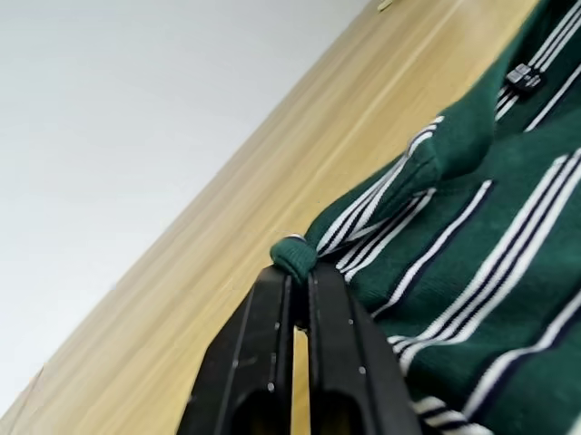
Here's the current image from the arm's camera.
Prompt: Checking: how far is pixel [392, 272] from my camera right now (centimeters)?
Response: 9.2 centimeters.

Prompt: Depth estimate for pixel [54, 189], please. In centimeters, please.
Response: The depth is 50.6 centimeters.

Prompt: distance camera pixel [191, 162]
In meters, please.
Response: Looks like 0.609 meters.

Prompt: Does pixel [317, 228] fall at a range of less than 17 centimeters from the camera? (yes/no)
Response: Yes.

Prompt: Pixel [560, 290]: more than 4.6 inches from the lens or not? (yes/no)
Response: No.

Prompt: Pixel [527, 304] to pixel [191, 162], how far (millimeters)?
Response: Roughly 634 millimeters.

